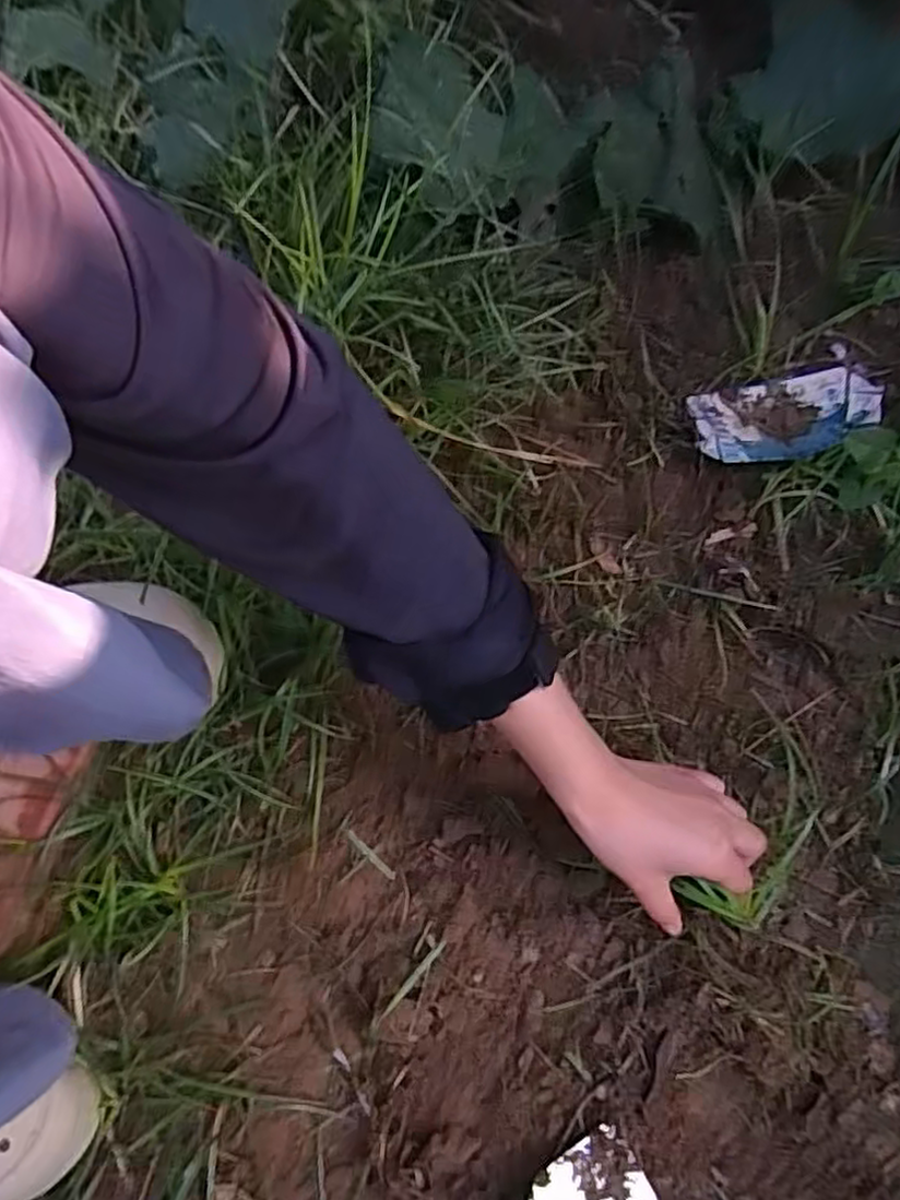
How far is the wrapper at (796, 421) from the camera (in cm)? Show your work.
Edge pixels: (696, 436), (884, 397)
True size ~ 15.2 cm
Apparent size = sqrt((884 - 696)**2 + (436 - 397)**2) = 192 px
Focal length ~ 750 px
Depth = focal length * true size / apparent size = 750 * 15.2 / 192 = 59.4 cm
